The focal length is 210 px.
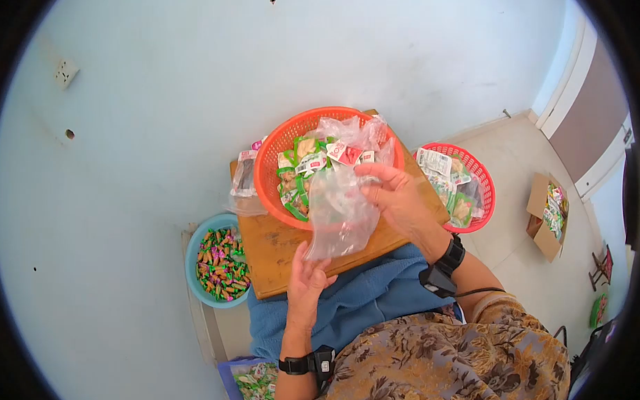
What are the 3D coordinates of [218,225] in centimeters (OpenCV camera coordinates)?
(-56.0, 14.0, 108.4)

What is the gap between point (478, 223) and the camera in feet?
2.030

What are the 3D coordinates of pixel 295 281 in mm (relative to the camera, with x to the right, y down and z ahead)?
(-43, 142, 354)

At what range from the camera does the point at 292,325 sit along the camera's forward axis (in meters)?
0.311

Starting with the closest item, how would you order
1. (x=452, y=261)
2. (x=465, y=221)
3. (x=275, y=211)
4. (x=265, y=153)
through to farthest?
(x=452, y=261) < (x=275, y=211) < (x=265, y=153) < (x=465, y=221)

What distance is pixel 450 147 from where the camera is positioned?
0.773m

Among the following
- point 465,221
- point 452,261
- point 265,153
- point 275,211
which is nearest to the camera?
point 452,261

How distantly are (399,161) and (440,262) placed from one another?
0.946 ft

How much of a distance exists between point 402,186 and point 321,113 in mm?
428

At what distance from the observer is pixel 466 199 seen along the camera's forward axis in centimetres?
65.6

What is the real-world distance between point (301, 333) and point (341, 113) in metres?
0.595

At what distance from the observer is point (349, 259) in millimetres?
561

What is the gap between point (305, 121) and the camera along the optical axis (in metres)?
0.634

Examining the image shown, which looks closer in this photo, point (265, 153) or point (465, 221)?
point (265, 153)

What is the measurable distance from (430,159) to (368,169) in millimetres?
546

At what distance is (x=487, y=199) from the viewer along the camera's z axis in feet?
2.176

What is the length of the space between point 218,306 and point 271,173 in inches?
28.94

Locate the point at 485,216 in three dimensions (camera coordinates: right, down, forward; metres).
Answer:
(0.624, 0.066, 0.625)

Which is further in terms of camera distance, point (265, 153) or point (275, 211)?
point (265, 153)

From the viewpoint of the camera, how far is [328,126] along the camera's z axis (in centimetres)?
56.1

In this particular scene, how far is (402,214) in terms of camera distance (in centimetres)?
29.0

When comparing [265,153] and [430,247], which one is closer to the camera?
[430,247]

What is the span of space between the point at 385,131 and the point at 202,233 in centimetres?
105.6
